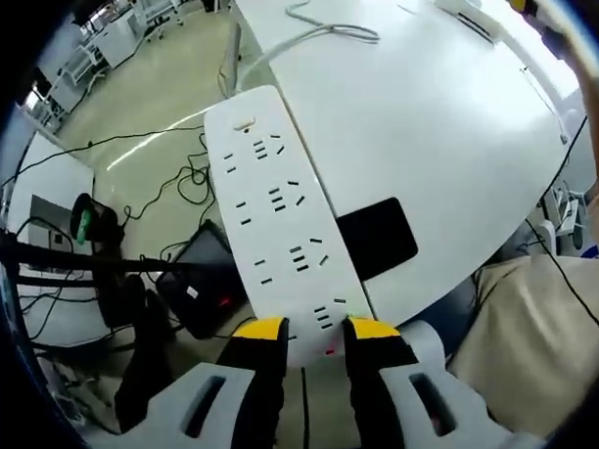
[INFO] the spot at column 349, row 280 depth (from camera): 126 mm.
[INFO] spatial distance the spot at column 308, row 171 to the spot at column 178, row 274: 864 mm.
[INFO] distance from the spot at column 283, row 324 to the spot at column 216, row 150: 135 mm.
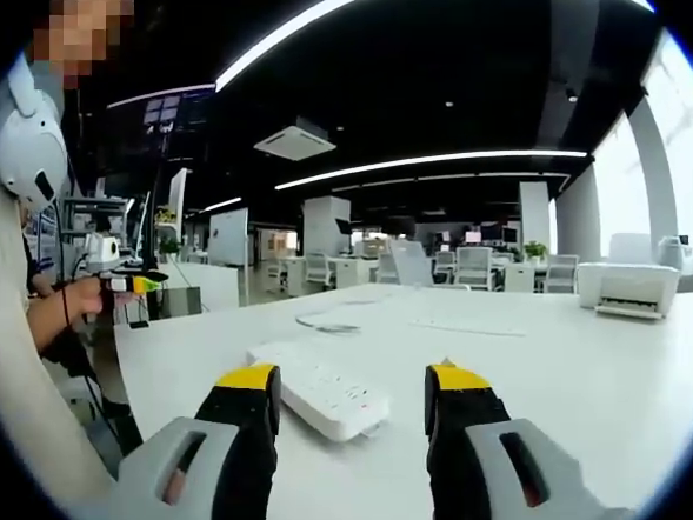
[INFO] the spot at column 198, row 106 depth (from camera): 709 mm.
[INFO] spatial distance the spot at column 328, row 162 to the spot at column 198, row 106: 4367 mm.
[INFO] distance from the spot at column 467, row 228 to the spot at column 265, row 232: 4682 mm.
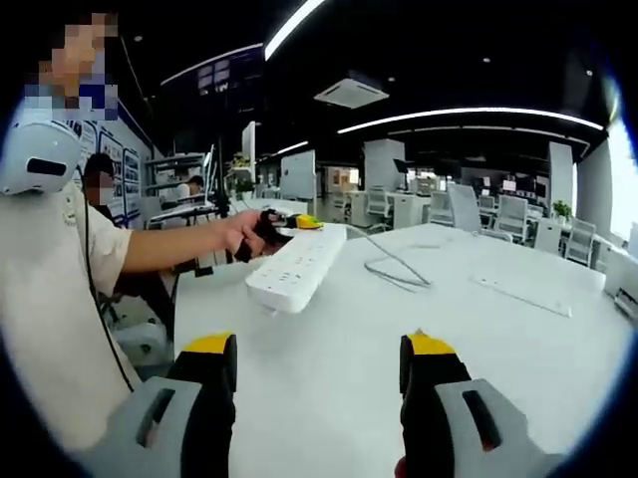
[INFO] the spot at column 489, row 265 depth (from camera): 460 mm.
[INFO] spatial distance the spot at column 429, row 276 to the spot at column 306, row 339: 328 mm.
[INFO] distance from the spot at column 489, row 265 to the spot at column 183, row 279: 827 mm.
